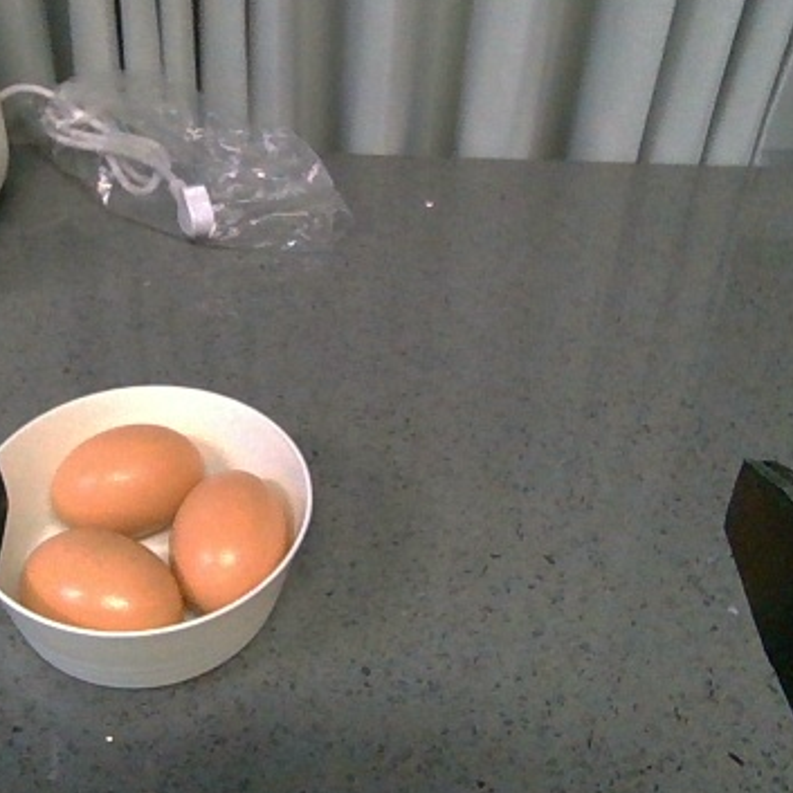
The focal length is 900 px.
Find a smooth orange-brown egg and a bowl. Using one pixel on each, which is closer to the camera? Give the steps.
Smooth orange-brown egg: pixel (99, 580), depth ≈ 28.3 cm
Bowl: pixel (234, 434), depth ≈ 35.3 cm
Compare the depths: 28.3 < 35.3
Closer: smooth orange-brown egg
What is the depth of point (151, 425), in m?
0.35
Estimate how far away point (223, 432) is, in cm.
35.5
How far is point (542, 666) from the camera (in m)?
0.30
